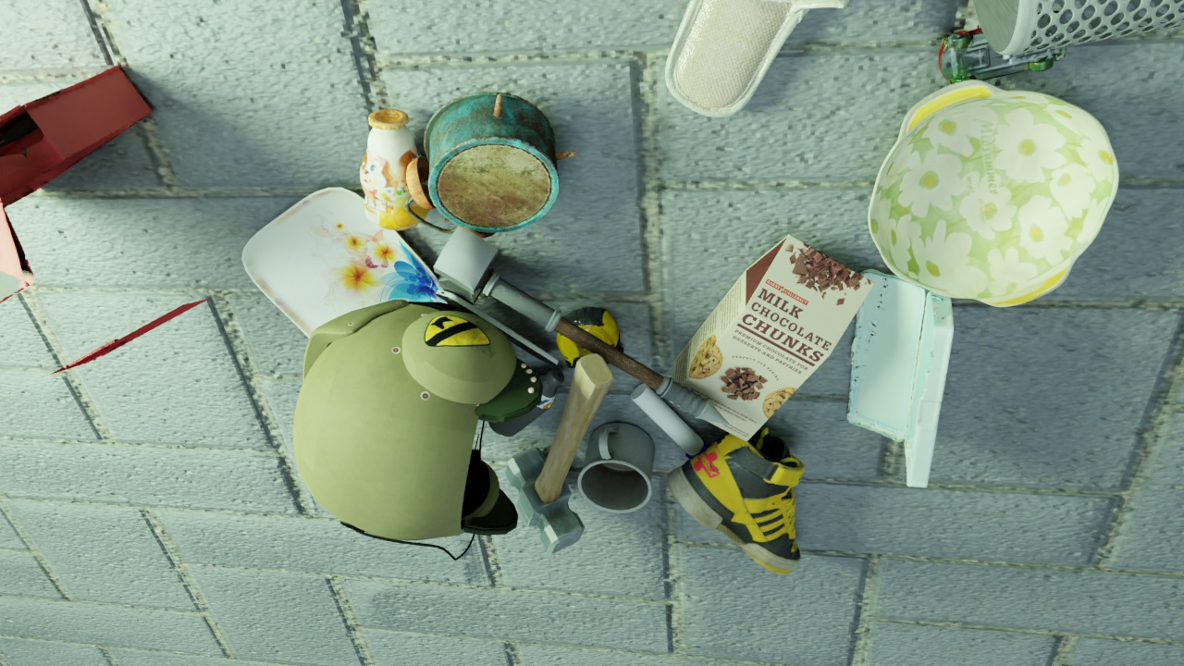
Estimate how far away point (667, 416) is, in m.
0.95
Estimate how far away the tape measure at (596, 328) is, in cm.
89.4
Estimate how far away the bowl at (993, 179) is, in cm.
71.9
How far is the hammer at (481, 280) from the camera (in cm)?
82.1
